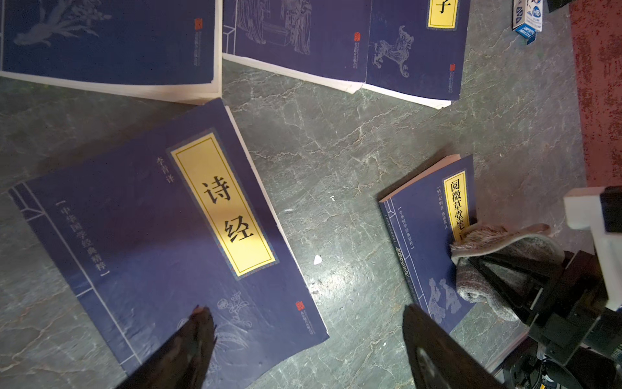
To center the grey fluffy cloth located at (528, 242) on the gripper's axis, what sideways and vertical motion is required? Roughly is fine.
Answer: 247 millimetres to the right / 69 millimetres down
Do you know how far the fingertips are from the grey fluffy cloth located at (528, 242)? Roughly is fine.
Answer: 289 millimetres
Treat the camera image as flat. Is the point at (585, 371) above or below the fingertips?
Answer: below
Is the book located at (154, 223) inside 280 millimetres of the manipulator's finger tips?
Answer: yes
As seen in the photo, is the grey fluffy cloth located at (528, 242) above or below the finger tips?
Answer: above
